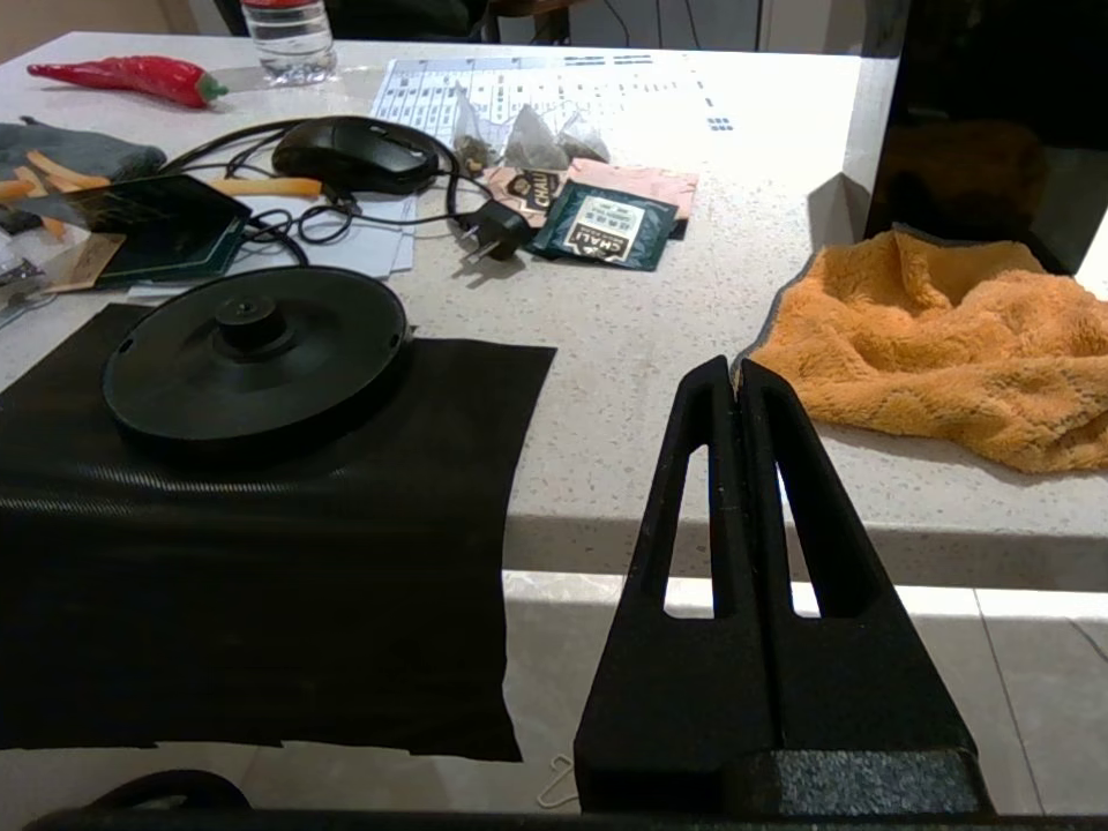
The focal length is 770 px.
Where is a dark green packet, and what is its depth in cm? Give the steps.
Pixel: (608, 226)
Opposite edges: (547, 216), (666, 243)
Span in pixels = √((666 - 547)² + (243 - 216)²) = 122 px
Real span ≈ 7.4 cm
Distance = focal length · real span / span in pixels = 770 · 7.4 / 122 = 46.7 cm
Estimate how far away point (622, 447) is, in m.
0.342
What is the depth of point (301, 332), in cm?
36.6
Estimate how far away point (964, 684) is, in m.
1.182
